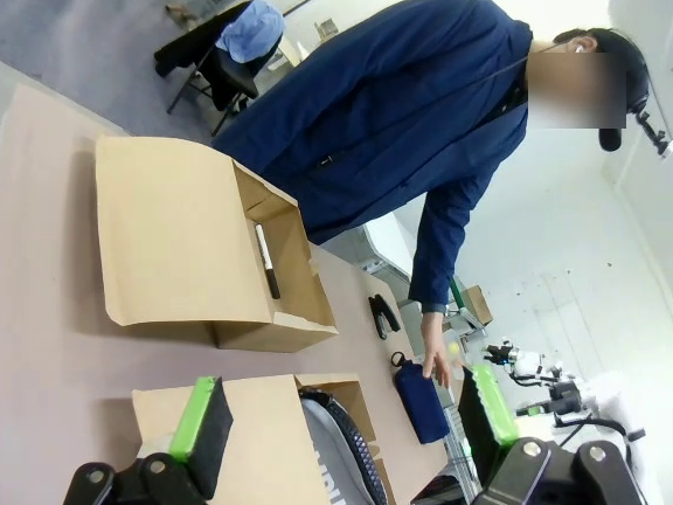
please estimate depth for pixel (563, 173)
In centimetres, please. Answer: Depth: 324.7cm.
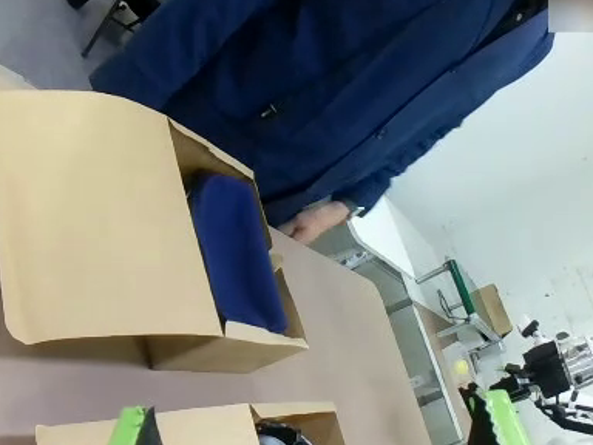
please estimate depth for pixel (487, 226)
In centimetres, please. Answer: Depth: 368.0cm.
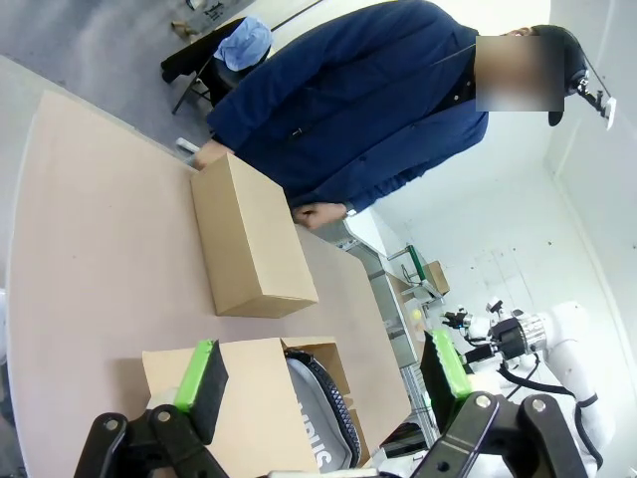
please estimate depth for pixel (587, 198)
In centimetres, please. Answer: Depth: 259.2cm.
